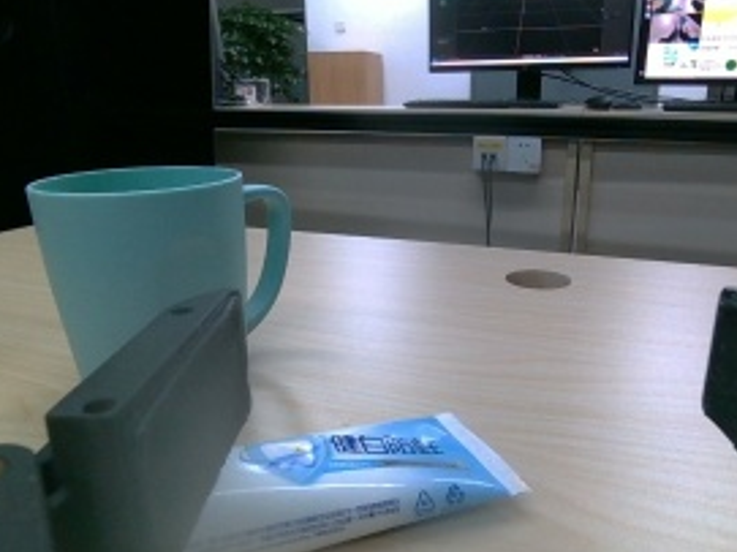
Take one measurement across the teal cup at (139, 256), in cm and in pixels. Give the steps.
Physical size ≈ 11.5 cm
Endpoints: (49, 282), (290, 213)
Size in the image = √((290 − 49)² + (282 − 213)²) = 251 px
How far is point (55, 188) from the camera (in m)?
0.264
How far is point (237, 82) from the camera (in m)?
2.094
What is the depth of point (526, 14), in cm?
170.3
